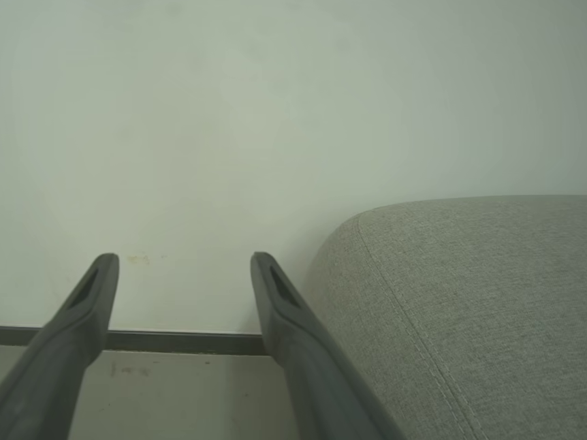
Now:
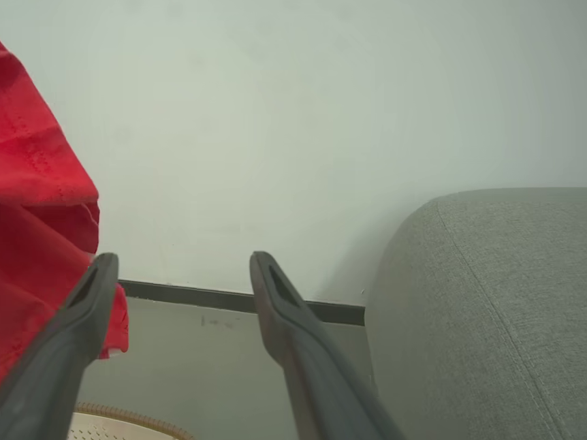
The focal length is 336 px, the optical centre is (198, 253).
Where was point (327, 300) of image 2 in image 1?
[249, 331]
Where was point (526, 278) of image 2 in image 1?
[478, 329]
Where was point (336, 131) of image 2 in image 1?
[240, 141]
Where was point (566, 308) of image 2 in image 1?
[538, 375]
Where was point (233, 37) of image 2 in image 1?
[103, 25]
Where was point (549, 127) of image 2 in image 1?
[470, 130]
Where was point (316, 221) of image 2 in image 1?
[229, 245]
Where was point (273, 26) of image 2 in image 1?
[150, 10]
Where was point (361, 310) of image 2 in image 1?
hidden
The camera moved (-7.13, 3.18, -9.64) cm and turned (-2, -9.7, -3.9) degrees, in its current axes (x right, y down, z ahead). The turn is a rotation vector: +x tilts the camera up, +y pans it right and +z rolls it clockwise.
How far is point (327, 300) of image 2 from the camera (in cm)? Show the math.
Match in image 1: (249, 331)
Lens distortion: small
With the camera's turn undone = (249, 331) rotated by (2, 9.7, 3.9) degrees = (303, 327)
Parallax in y = 327 - 300 = 27 px
Pixels from centre = 327 - 253 = 74 px
Depth = (focal length · move down - pixels from centre · move ahead) / parallax = (336 · 3.18 - 74 · (-9.64)) / 27 = (1068.48 - (-713.36)) / 27 = 1781.84 / 27 = 66.0 cm
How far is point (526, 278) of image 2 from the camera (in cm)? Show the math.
Match in image 1: (478, 329)
Lens distortion: too large to triangulate
Estimated depth ≈ 26.9 cm
